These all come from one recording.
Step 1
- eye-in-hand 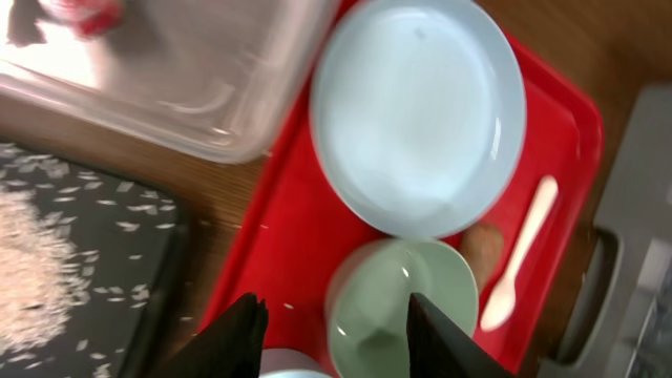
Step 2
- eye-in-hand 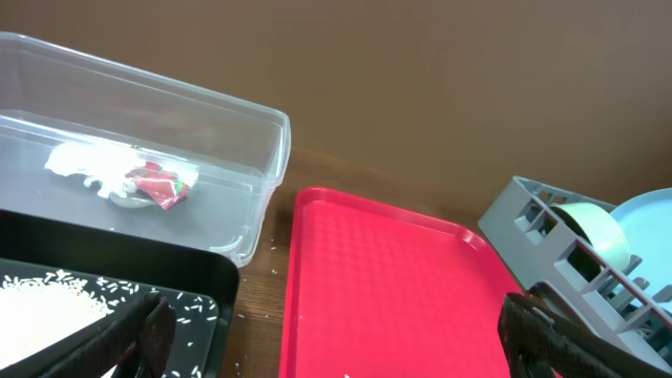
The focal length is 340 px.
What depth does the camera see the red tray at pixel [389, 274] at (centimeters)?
~39.3 centimetres

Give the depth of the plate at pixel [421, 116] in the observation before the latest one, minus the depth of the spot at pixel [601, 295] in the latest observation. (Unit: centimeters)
-12.3 centimetres

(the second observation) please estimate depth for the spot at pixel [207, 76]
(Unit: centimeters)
~54.7 centimetres

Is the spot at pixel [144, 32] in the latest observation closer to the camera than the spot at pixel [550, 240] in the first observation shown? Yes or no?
no

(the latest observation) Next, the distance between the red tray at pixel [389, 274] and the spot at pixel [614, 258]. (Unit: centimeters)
~28.3 centimetres

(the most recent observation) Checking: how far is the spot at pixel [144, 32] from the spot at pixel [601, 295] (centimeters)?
~70.8 centimetres

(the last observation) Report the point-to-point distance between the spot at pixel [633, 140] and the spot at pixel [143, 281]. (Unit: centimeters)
~85.8 centimetres

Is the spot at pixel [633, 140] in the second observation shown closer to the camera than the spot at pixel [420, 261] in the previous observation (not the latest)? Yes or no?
no

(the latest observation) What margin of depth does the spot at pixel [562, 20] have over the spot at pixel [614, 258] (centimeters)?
~12.7 centimetres

